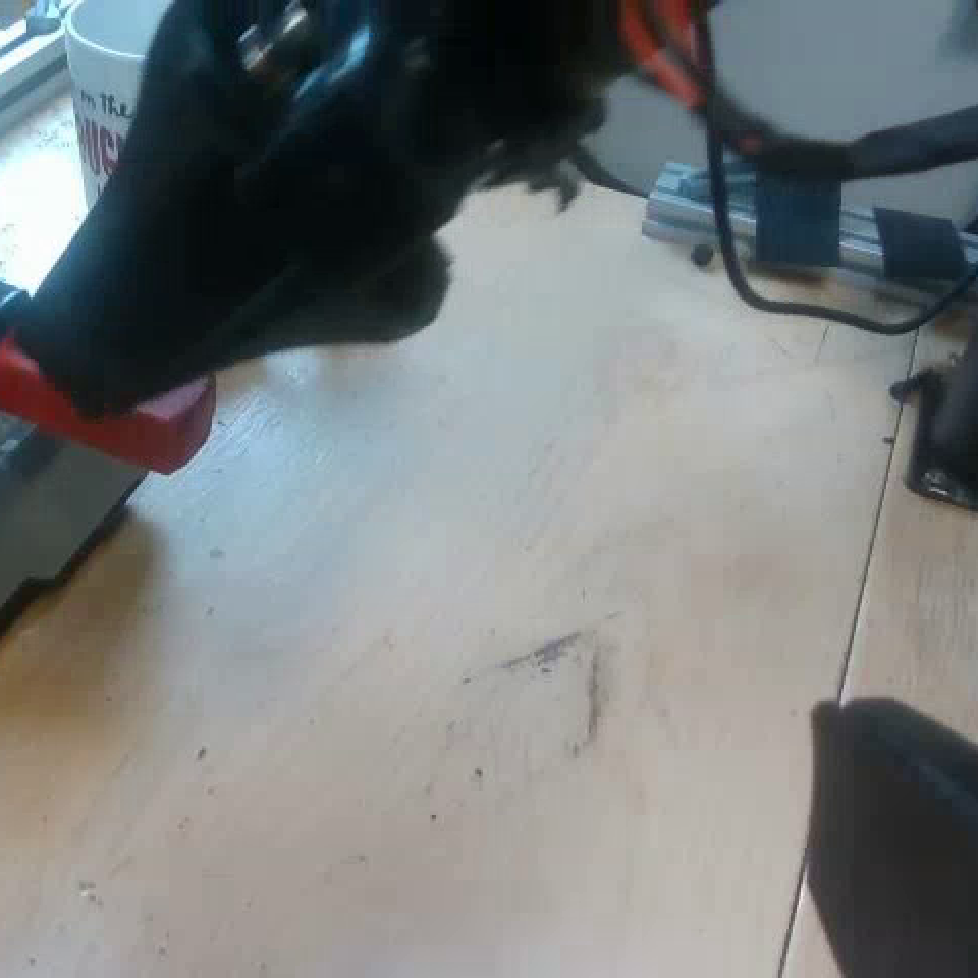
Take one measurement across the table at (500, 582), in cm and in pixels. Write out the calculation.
Actual span ~ 27.7 cm
Edges: (70, 582), (858, 582)
Apparent span = 858 - 70 = 788 px
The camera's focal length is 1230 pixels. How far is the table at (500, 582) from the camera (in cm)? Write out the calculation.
Depth = focal length * actual span / apparent span = 1230 * 27.7 / 788 = 43.2 cm
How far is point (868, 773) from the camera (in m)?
0.11
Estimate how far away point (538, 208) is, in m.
0.62
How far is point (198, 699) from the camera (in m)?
0.39
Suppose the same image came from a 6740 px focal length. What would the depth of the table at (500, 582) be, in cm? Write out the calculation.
Depth = focal length * actual span / apparent span = 6740 * 27.7 / 788 = 236.9 cm
